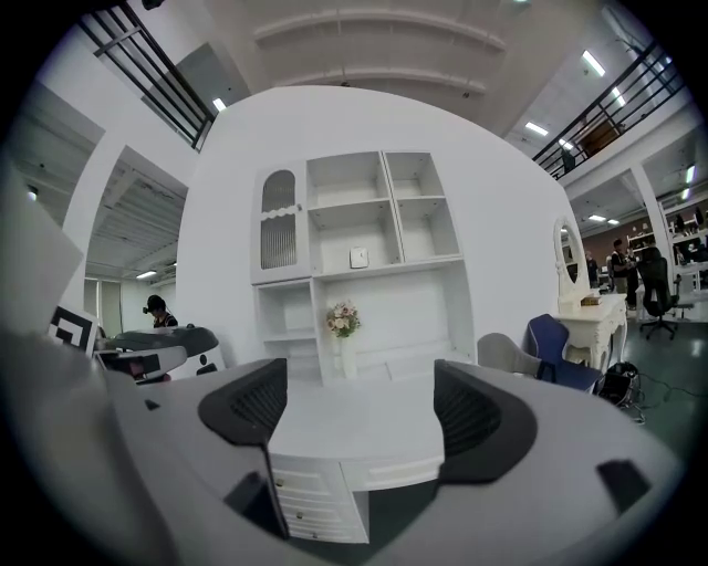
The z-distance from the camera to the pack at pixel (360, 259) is 69.6 centimetres.
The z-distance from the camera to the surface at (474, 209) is 96.4 centimetres.
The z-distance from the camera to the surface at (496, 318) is 89.2 centimetres.
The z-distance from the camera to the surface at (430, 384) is 58.3 centimetres.
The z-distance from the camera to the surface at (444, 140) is 103.2 centimetres.
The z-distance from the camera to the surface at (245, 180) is 102.8 centimetres.
